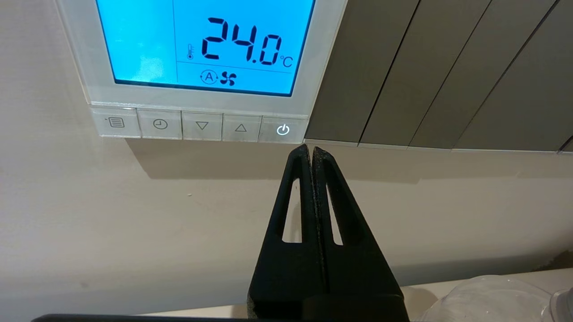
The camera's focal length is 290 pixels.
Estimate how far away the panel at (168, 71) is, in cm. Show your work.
Physical span ≈ 8.9 cm
Endpoints: (78, 71), (324, 71)
Span in the image = 324 - 78 = 246 px
Depth = focal length · physical span / span in the image = 290 · 8.9 / 246 = 10.5 cm
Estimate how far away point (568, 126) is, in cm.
16.7
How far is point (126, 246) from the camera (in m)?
0.205
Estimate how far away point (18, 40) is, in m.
0.104
